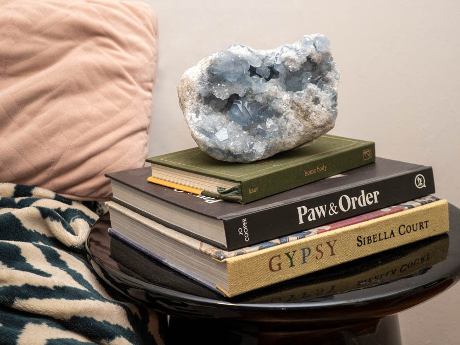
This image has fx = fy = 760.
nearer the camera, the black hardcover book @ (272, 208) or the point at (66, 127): the black hardcover book @ (272, 208)
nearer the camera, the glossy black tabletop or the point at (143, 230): the glossy black tabletop
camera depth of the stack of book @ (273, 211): 70.4 centimetres
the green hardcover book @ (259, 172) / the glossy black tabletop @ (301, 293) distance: 12.5 centimetres
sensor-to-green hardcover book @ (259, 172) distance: 74.3 centimetres
